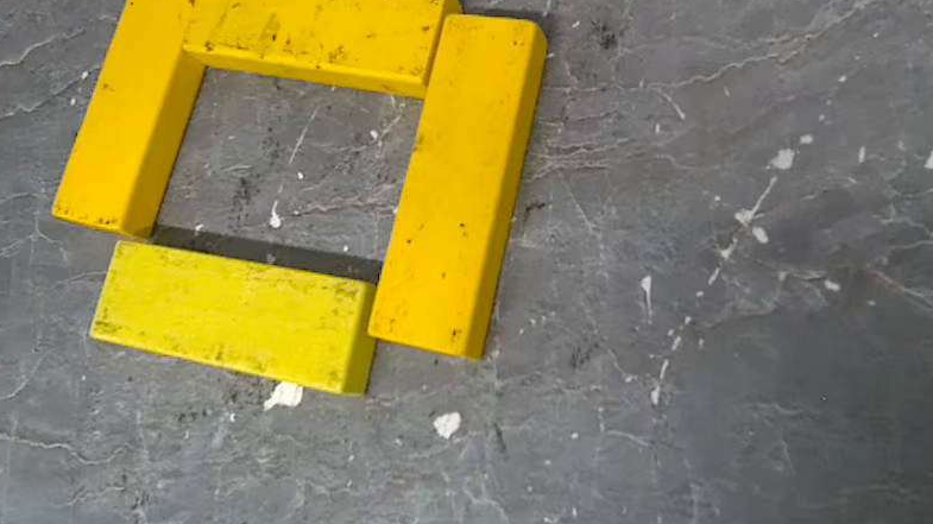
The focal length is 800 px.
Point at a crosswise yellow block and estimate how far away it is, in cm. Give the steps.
Pixel: (461, 185)
Edges: (424, 348), (496, 18)
Span in pixels = √((496 - 424)² + (348 - 18)²) = 338 px
Actual span ≈ 8.8 cm
Distance from the camera = focal length · actual span / span in pixels = 800 · 8.8 / 338 = 20.8 cm
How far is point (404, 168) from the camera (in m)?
0.24
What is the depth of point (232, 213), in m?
0.26
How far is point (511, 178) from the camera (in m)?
0.22
